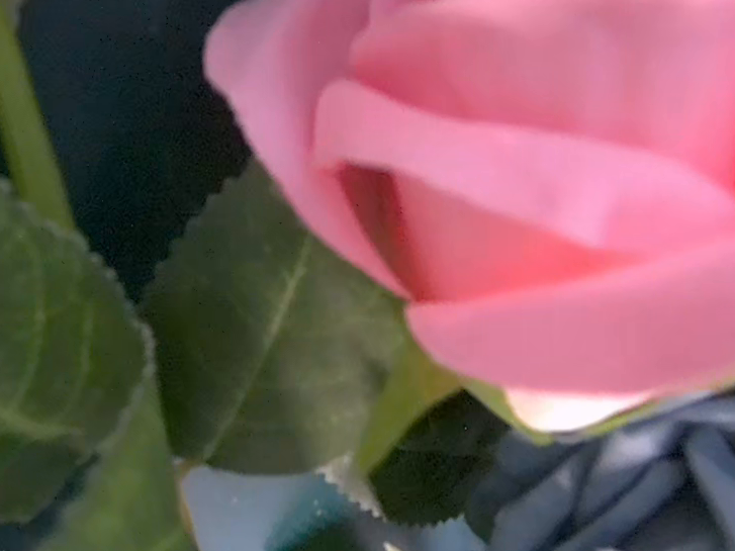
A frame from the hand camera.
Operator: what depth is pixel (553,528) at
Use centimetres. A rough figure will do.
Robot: 10 cm
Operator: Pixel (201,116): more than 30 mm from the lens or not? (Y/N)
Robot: Y
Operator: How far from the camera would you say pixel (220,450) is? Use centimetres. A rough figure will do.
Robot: 8 cm
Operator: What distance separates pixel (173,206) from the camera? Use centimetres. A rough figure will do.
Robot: 8 cm
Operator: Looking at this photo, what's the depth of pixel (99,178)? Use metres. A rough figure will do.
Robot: 0.07 m
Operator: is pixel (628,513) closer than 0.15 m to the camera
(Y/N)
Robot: Y
